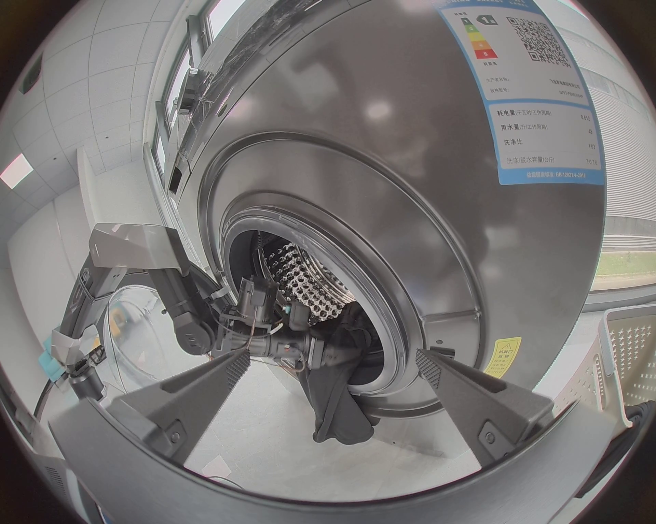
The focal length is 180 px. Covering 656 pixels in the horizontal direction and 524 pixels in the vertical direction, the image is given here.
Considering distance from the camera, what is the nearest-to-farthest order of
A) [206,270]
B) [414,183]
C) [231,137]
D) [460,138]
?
[460,138] < [414,183] < [231,137] < [206,270]

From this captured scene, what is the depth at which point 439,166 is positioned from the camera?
0.069 m

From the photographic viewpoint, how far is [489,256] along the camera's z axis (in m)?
0.073

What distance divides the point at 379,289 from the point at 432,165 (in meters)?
0.093

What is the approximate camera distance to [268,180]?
0.142m

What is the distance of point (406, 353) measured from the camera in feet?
0.488

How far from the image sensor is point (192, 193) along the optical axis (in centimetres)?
23.3

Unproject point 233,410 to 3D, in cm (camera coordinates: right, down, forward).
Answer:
(-39.0, 61.2, 53.9)

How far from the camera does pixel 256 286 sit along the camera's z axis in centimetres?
22.3

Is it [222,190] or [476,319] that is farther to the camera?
[222,190]

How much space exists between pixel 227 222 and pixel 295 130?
0.173 meters

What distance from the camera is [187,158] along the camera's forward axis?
0.617 ft

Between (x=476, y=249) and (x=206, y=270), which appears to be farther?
(x=206, y=270)

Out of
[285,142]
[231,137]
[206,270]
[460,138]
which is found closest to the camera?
[460,138]

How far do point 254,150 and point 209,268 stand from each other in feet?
1.061

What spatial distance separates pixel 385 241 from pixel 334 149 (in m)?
0.065

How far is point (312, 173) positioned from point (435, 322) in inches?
5.55

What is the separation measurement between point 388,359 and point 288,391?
2.073 ft

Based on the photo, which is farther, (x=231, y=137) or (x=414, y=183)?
(x=231, y=137)

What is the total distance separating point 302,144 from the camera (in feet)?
0.338

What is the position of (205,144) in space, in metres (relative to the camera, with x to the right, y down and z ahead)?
(-0.138, -0.133, 0.153)

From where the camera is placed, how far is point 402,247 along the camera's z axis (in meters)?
0.106

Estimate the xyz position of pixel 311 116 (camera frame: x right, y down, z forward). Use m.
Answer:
(-0.010, -0.088, 0.088)
